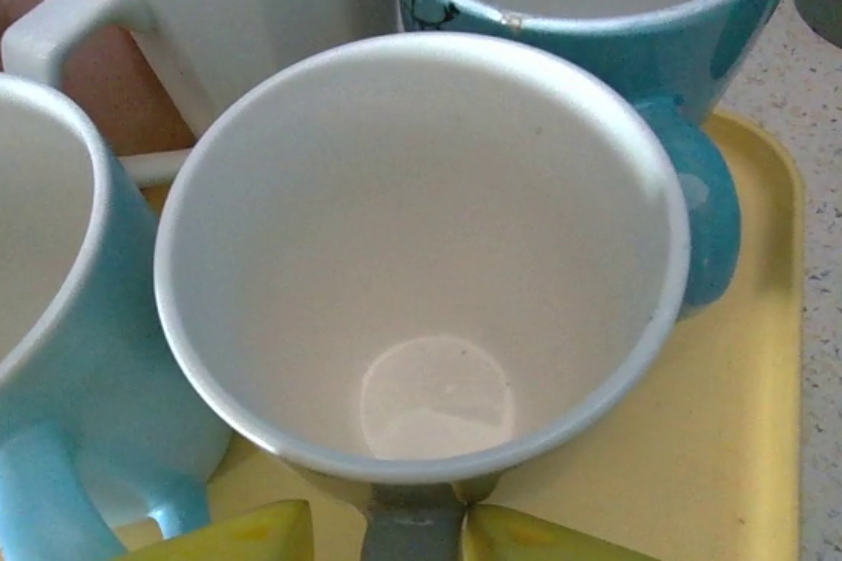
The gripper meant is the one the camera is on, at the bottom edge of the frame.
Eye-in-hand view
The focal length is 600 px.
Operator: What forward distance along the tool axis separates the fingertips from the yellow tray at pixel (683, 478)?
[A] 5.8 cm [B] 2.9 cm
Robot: [A]
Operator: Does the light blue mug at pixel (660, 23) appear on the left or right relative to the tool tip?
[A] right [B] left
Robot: [A]
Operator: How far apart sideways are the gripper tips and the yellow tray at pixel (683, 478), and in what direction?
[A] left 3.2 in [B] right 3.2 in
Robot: [B]
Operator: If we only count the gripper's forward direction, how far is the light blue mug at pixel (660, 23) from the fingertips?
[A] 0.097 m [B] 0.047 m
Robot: [B]
